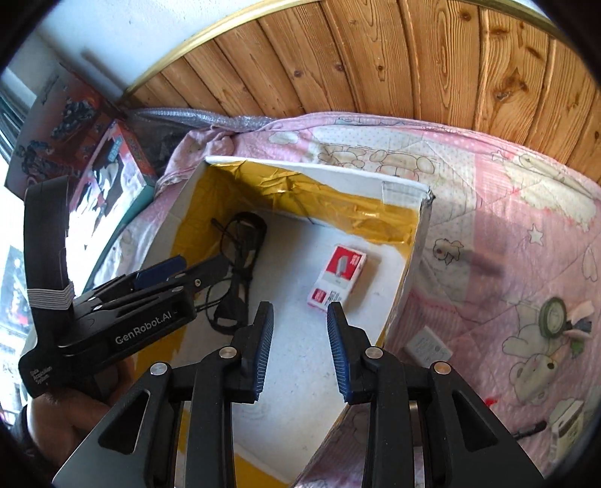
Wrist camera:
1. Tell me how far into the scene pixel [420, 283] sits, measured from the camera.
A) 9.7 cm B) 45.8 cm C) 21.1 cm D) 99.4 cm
C) 21.1 cm
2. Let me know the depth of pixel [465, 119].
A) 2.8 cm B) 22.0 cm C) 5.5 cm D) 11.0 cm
B) 22.0 cm
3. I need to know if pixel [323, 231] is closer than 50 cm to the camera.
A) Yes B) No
A) Yes
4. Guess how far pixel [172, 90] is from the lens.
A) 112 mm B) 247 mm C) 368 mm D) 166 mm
C) 368 mm
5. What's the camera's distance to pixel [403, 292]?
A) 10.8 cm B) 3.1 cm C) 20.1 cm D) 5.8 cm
A) 10.8 cm
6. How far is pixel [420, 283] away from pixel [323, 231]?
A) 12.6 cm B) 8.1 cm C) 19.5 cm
A) 12.6 cm
